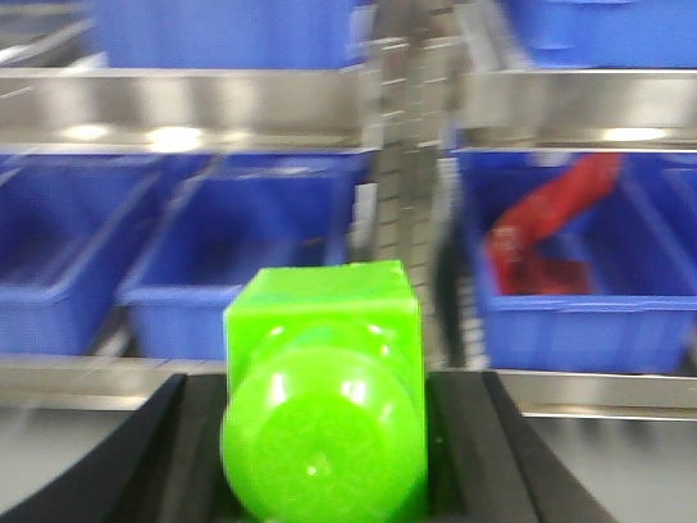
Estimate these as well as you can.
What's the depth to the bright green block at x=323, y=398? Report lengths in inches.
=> The bright green block at x=323, y=398 sits about 3.6 inches away.
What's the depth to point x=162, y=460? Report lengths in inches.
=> Point x=162, y=460 sits about 3.7 inches away.
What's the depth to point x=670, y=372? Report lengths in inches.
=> Point x=670, y=372 sits about 41.5 inches away.
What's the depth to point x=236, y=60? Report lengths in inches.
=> Point x=236, y=60 sits about 30.1 inches away.
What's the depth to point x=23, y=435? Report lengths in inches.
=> Point x=23, y=435 sits about 45.7 inches away.
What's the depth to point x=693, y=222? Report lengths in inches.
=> Point x=693, y=222 sits about 44.3 inches away.
